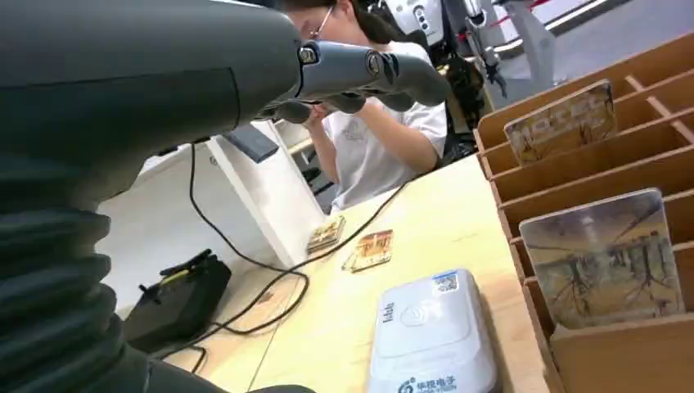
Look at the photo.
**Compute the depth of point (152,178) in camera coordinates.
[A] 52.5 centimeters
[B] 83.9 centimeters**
[A]

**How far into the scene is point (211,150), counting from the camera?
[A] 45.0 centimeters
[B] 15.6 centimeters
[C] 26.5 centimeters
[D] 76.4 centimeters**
[A]

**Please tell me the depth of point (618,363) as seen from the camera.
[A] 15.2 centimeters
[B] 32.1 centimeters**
[A]

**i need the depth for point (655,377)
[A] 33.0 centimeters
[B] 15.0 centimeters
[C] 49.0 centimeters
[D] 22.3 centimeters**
[B]

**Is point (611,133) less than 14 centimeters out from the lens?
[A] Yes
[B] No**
[B]

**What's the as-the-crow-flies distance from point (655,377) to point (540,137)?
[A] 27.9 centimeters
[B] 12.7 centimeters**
[B]

